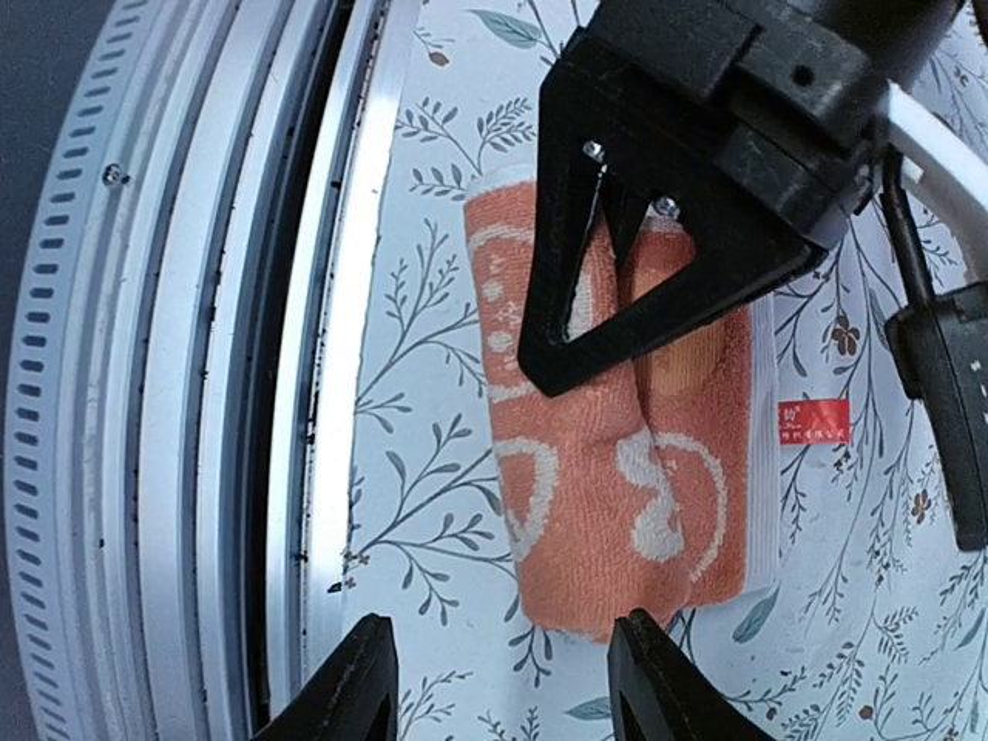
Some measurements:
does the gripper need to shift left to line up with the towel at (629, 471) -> No.
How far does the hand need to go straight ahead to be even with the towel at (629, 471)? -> Roughly 4.5 centimeters.
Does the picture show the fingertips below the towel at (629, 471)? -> Yes.
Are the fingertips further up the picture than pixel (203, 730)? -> Yes.
